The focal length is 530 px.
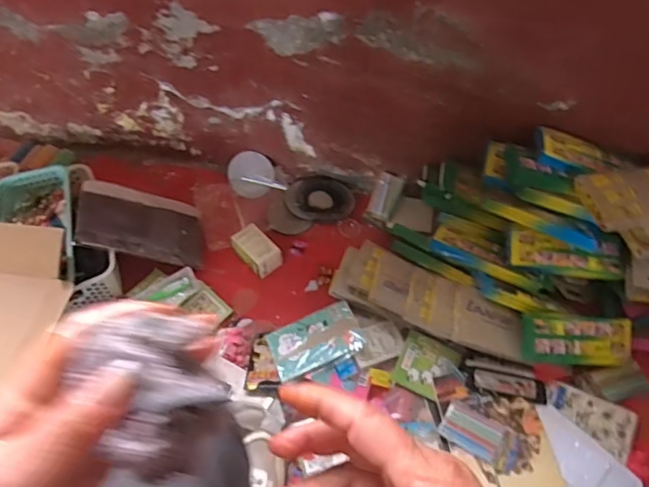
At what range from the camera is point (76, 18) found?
0.88 m

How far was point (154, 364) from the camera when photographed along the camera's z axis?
223 mm

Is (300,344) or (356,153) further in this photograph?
(356,153)

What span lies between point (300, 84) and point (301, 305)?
381 millimetres

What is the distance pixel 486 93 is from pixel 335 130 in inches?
10.63

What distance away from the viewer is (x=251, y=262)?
93.8 centimetres

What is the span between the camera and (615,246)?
86.4 centimetres

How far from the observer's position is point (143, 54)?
919 mm

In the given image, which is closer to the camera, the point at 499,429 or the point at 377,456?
the point at 377,456

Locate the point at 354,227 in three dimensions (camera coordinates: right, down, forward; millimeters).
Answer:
(57, -30, 1007)

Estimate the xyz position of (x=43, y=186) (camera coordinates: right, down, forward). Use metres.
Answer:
(-0.535, -0.108, 1.015)

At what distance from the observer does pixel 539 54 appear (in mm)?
776

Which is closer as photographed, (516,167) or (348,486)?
(348,486)

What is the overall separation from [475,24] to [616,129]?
29.8 cm

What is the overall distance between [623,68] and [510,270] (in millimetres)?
331

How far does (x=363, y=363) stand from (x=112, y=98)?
27.05 inches

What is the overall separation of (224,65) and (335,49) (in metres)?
0.20

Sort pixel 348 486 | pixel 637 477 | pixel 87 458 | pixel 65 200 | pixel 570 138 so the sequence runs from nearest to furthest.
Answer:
pixel 87 458, pixel 348 486, pixel 637 477, pixel 570 138, pixel 65 200

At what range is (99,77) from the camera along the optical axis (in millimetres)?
986

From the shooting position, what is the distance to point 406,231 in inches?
37.87

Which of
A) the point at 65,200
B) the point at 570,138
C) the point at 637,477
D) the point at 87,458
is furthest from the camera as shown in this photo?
the point at 65,200

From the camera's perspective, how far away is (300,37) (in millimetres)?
825

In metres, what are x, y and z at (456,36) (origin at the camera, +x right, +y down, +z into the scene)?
(0.191, -0.301, 0.773)
